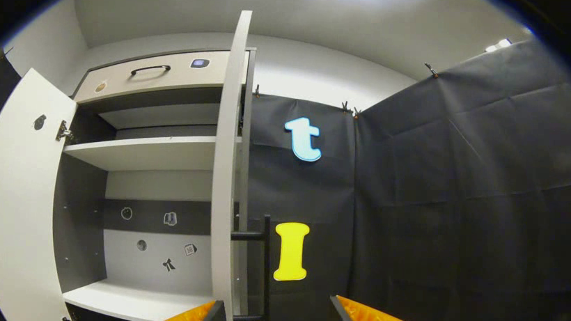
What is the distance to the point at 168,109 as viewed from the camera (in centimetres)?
58.9

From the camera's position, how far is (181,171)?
661mm

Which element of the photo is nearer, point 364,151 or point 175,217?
point 175,217

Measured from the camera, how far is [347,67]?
1780mm

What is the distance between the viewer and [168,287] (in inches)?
20.96

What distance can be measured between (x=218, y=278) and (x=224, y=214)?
0.055 m

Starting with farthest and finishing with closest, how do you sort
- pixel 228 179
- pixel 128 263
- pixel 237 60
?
pixel 128 263, pixel 237 60, pixel 228 179

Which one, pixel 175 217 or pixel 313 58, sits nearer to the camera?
pixel 175 217

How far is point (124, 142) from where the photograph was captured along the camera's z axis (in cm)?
41.5

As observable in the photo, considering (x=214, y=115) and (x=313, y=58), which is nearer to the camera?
(x=214, y=115)

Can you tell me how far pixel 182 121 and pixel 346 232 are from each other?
97.5 centimetres

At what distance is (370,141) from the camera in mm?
1212

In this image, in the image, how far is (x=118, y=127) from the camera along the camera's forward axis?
64.5 cm

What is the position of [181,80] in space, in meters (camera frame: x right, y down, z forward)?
(-0.248, -0.238, 0.482)

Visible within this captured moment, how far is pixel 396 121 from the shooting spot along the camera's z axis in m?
1.058

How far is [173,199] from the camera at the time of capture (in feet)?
2.059

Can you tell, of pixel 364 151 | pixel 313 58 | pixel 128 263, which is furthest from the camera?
pixel 313 58

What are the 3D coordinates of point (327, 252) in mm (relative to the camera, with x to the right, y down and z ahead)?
(223, 521, 1028)

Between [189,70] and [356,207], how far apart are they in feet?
3.490

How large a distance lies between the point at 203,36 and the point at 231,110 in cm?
193.1

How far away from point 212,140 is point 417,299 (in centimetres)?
98.4

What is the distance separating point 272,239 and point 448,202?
0.799 m

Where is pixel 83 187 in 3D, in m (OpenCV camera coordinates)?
(-0.597, 0.053, 0.458)
